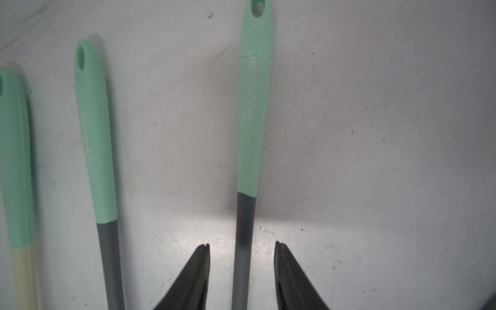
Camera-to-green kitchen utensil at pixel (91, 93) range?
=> 0.107 meters
